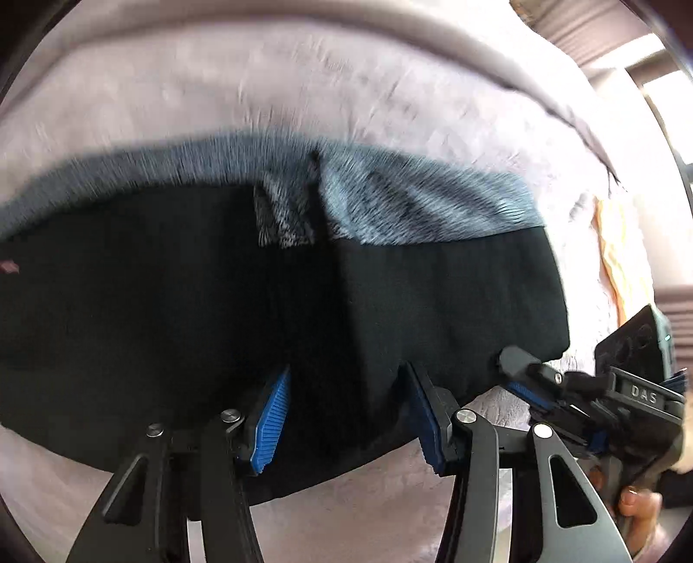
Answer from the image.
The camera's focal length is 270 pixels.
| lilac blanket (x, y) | (303, 87) |
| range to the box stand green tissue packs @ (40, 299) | not visible |
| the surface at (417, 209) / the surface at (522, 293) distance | 111 millimeters |
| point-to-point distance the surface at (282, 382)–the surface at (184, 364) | 56 millimeters |
